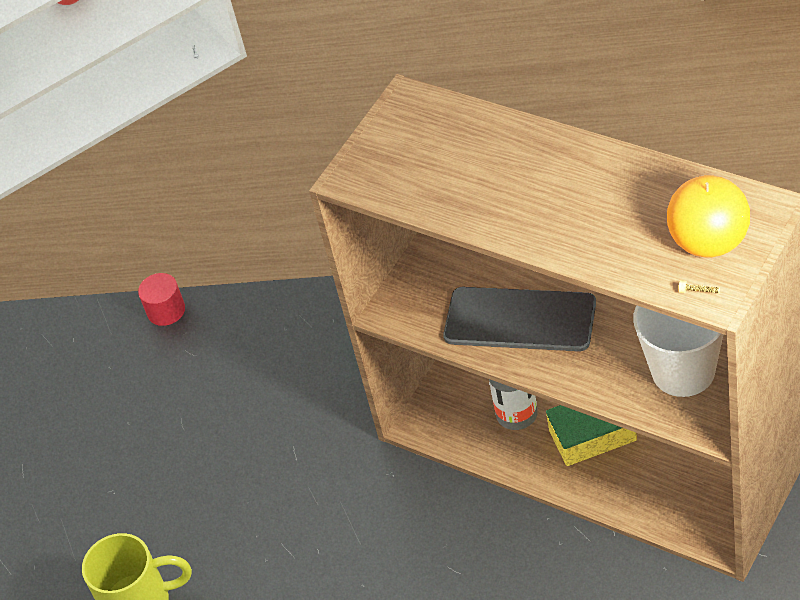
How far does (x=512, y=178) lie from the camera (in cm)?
190.3

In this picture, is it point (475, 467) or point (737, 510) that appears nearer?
point (737, 510)

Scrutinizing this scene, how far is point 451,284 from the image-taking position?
2109 mm

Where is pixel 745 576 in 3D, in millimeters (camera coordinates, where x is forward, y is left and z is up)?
(2074, -371, -297)

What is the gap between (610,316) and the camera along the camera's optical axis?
2.047 m

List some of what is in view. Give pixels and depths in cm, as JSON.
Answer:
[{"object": "cylinder", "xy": [161, 299], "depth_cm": 239.6}, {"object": "bolt", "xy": [686, 286], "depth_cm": 177.4}]

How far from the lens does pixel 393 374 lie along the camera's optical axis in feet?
7.301

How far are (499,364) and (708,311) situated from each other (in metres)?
0.326

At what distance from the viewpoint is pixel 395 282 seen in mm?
2123

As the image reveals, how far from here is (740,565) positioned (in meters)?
2.050

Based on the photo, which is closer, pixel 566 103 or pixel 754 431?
pixel 754 431

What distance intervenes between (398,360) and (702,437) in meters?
0.428

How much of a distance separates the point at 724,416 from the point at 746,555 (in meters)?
0.190

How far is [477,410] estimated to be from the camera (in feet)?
7.418

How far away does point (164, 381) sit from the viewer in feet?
7.783

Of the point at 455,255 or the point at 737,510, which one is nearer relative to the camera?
the point at 737,510

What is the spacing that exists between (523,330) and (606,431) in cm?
19.7

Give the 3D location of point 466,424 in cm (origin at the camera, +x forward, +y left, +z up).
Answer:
(225.1, -7.8, -14.5)
